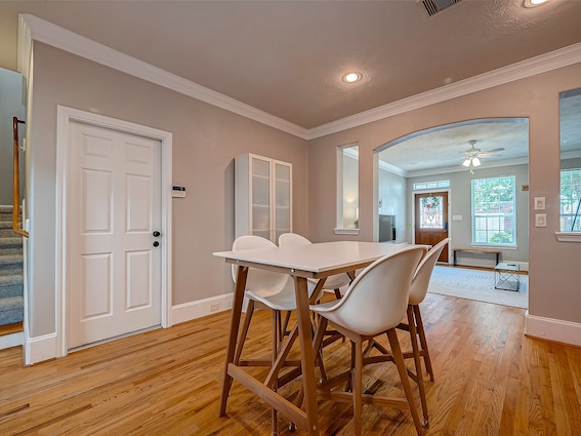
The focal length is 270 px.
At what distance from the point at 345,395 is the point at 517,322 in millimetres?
2708

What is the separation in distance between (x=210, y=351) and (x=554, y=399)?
240 cm

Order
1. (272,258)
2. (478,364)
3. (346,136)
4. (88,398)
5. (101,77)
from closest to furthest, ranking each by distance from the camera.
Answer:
(272,258) → (88,398) → (478,364) → (101,77) → (346,136)

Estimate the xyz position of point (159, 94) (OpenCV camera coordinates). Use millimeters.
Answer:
(-1363, -1282, 2835)

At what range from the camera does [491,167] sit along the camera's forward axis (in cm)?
656

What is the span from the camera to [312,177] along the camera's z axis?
4.50 m

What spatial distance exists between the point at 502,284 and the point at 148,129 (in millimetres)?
5849

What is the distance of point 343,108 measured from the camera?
11.9 ft

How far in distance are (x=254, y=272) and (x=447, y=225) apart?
23.1ft

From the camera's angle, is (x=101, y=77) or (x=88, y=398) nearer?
(x=88, y=398)

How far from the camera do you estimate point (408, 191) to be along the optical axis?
7934 millimetres

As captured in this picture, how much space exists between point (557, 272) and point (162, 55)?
164 inches

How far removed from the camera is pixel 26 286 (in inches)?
94.0

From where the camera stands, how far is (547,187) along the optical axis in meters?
2.48

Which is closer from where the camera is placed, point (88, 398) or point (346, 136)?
point (88, 398)

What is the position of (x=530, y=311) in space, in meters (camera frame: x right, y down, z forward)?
(2.33, 0.90, 2.58)

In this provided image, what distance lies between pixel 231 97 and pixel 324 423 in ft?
10.9

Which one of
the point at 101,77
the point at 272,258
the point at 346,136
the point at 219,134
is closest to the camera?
the point at 272,258

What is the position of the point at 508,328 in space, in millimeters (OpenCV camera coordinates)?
(2271, 1149, 2772)

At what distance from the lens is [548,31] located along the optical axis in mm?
2149

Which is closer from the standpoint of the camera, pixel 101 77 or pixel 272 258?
pixel 272 258

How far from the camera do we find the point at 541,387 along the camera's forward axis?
1760 mm

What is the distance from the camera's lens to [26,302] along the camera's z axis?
7.66 ft
